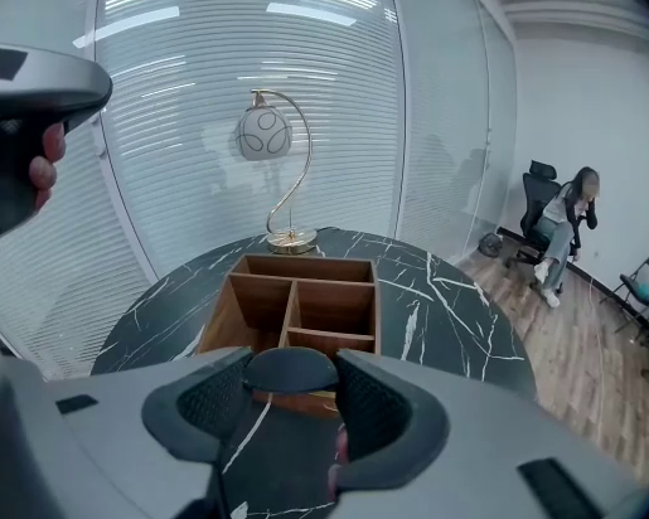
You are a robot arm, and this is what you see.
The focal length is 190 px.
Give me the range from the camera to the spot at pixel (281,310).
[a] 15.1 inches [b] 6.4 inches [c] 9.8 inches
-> c
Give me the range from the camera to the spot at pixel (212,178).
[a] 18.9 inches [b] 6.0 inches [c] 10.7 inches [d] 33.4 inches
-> a
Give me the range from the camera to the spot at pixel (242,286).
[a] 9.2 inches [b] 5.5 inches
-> a
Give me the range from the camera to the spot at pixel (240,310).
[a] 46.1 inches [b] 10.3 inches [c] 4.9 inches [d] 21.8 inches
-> b
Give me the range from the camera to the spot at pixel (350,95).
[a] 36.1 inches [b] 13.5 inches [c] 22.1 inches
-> c
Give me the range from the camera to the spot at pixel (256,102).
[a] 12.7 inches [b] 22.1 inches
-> a
